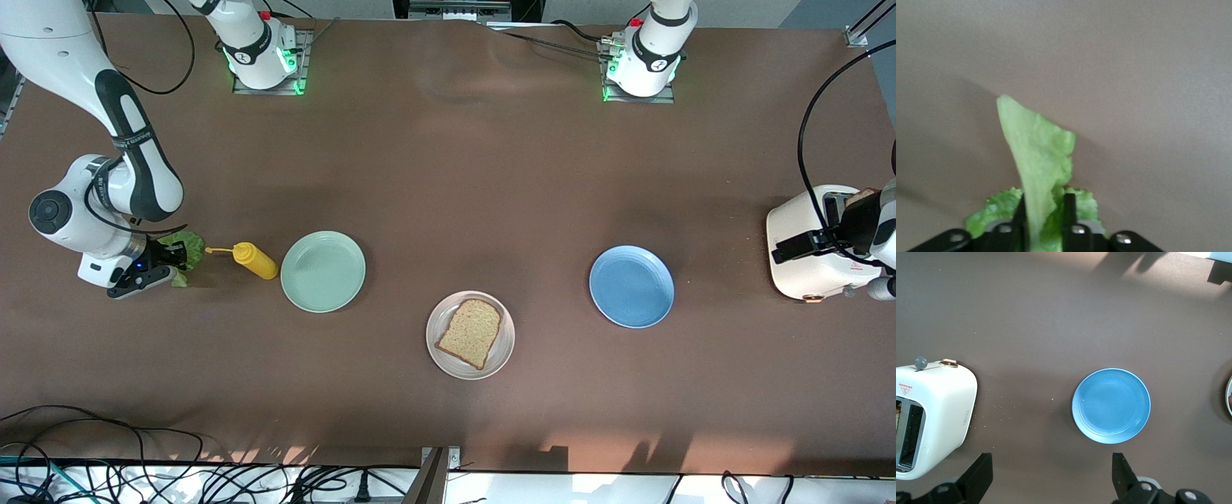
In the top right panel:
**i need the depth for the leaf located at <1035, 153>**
Looks like 15.2 cm.

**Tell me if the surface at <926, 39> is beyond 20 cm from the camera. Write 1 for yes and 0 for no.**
0

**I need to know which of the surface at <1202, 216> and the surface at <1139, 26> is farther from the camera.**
the surface at <1202, 216>

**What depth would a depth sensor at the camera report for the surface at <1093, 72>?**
About 15.7 cm from the camera.

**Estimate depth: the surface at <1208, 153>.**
Maybe 16.8 cm.

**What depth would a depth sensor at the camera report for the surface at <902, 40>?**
Depth: 15.4 cm.

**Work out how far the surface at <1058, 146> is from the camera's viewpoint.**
The camera is 15.8 cm from the surface at <1058, 146>.

